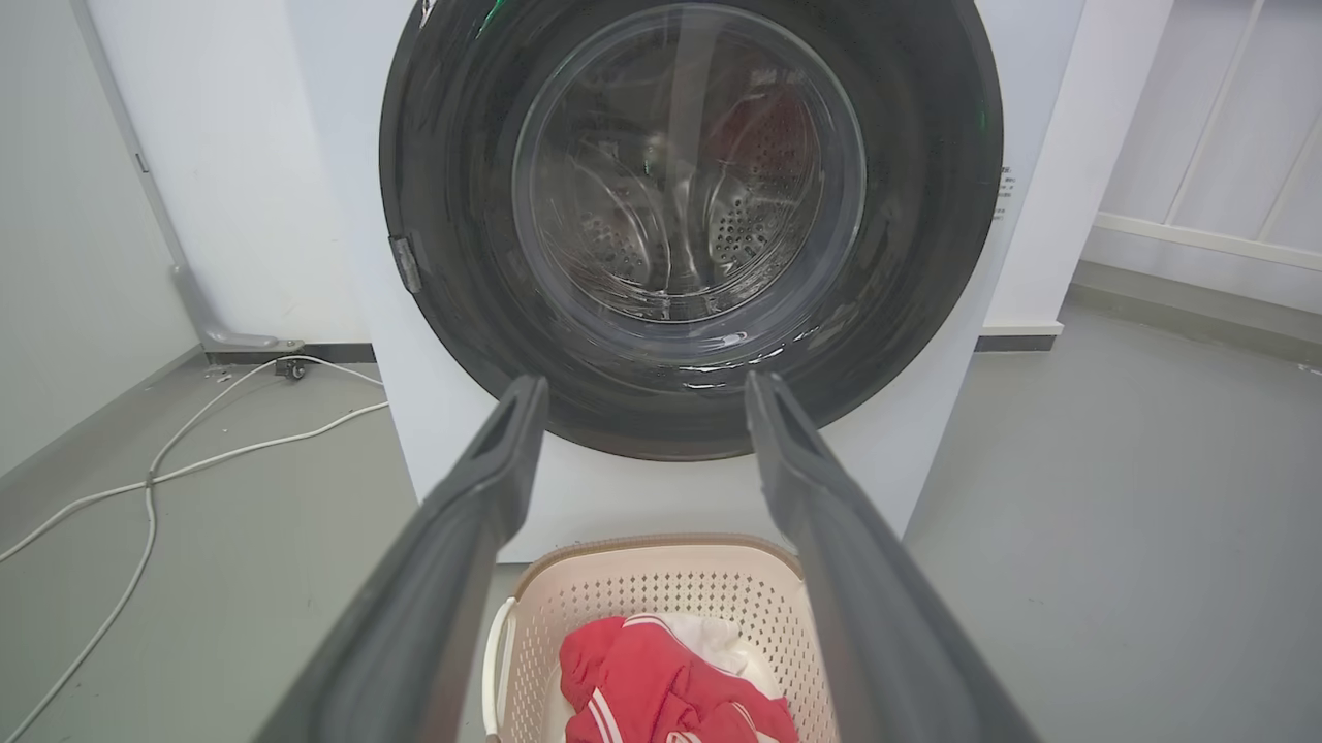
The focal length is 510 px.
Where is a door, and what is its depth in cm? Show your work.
Location: (929, 206)
Opposite edges: (389, 230), (987, 230)
Size in pixels = 987 − 389 = 598 px
Real size ≈ 48.9 cm
Distance from the camera = focal length × real size / size in pixels = 510 × 48.9 / 598 = 41.7 cm
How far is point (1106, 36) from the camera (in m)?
0.884
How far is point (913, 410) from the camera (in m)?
0.551
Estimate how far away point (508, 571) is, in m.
0.656
